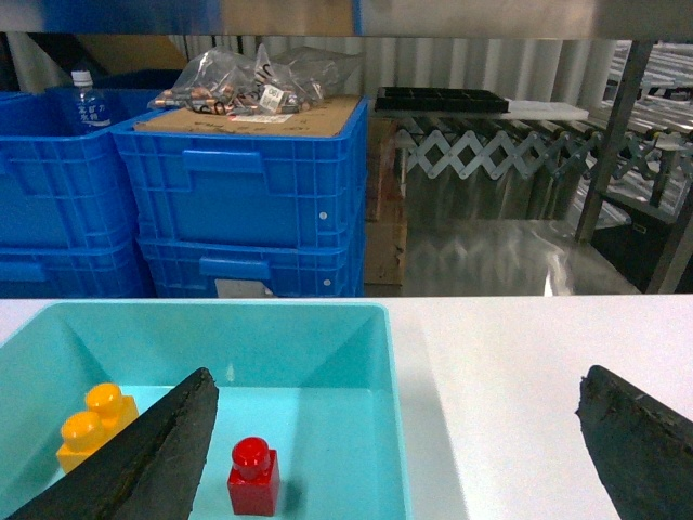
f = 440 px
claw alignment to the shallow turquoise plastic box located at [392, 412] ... 1.7 centimeters to the right, 16.3 centimeters down.
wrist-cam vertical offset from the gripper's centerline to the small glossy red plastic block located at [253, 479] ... 21.3 centimeters down.
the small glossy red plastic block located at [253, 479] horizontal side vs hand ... Left.
